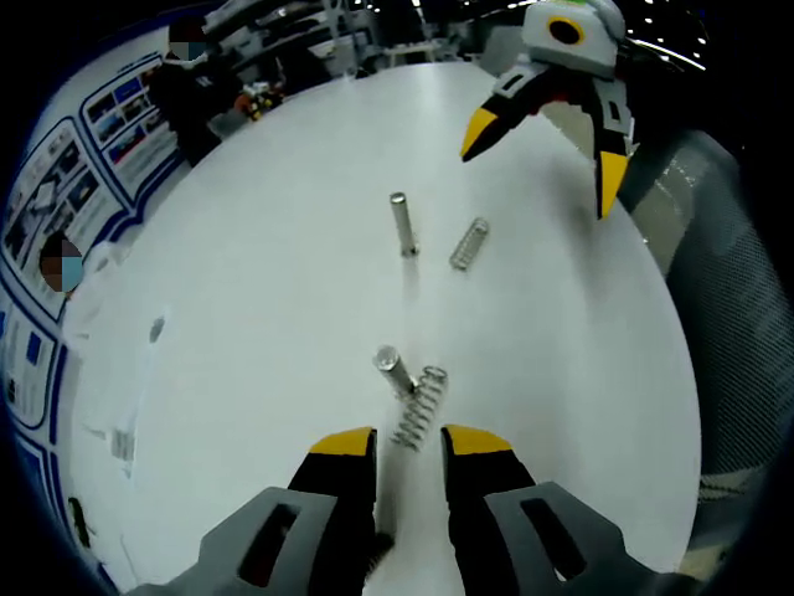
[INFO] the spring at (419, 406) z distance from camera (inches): 6
